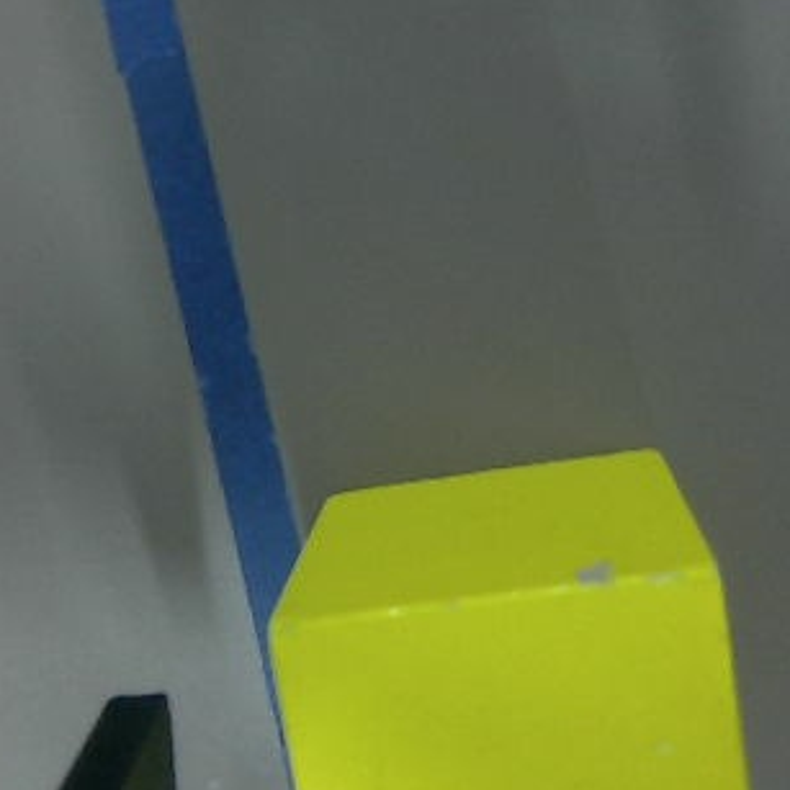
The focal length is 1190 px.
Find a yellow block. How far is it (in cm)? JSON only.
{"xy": [505, 698], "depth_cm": 13.3}
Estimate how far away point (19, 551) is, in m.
0.187
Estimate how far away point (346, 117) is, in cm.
17.6
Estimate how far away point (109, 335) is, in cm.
18.2
